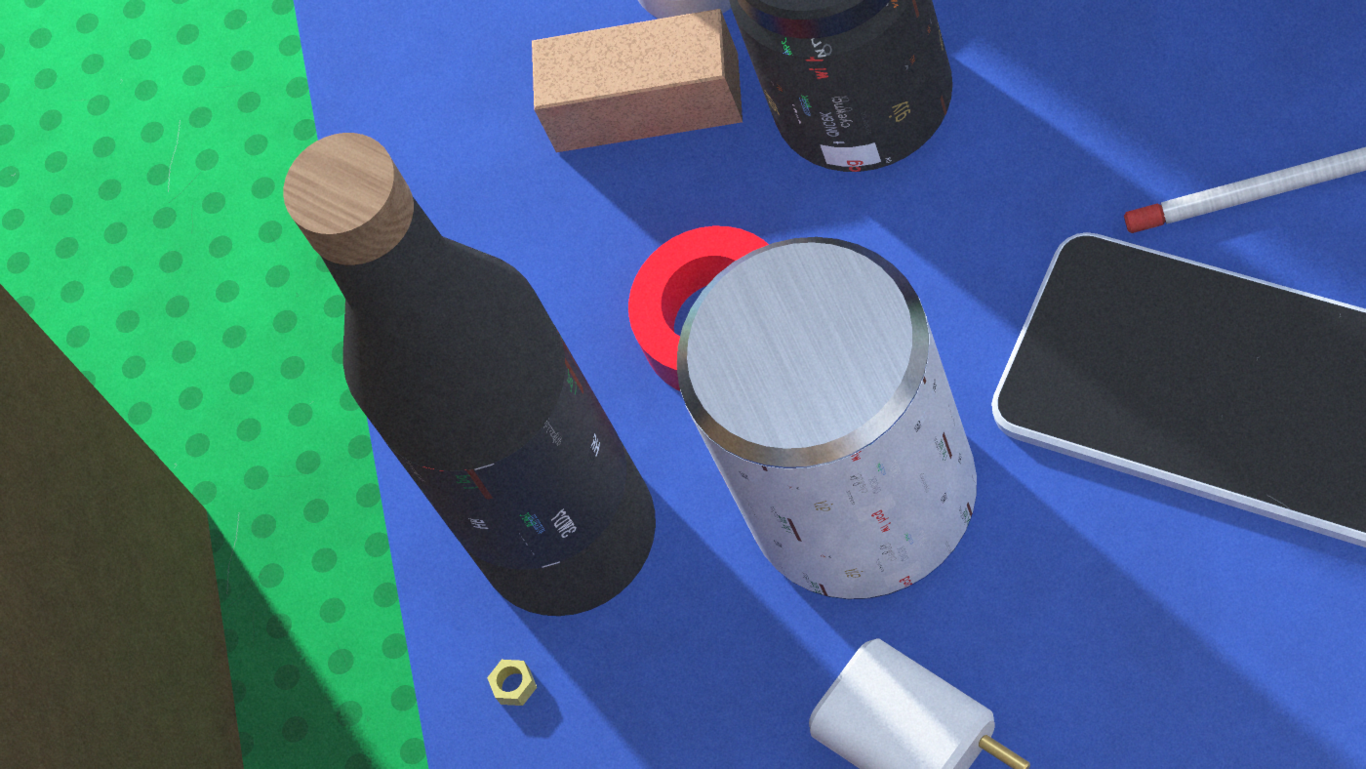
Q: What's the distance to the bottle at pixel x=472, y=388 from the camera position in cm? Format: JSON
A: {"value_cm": 83.8}
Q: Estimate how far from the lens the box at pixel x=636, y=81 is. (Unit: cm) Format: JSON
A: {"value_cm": 101.4}
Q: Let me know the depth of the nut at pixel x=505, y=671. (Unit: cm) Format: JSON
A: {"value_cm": 96.0}
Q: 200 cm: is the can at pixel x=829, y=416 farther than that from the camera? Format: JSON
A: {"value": false}
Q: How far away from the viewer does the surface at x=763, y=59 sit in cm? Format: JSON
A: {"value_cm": 96.2}
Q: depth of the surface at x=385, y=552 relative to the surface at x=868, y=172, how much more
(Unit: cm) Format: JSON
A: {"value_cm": 66.4}
